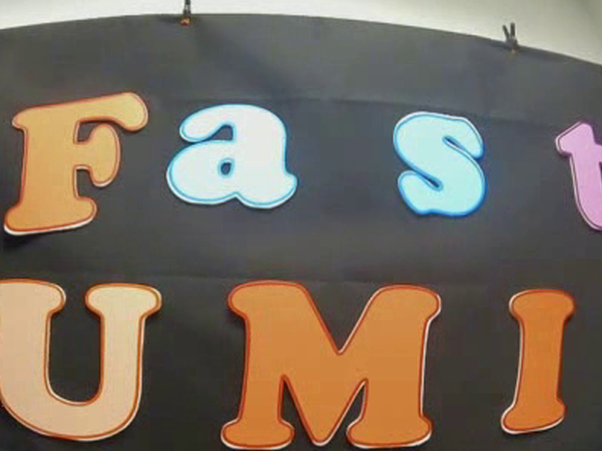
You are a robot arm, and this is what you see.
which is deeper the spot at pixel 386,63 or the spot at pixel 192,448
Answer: the spot at pixel 386,63
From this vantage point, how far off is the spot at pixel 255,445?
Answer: ~72.5 cm
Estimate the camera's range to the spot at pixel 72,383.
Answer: ~72.4 cm
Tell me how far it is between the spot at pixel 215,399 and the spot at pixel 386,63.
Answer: ~87.2 cm
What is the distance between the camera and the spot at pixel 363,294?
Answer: ~82.3 cm
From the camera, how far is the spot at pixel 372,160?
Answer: ~92.8 cm
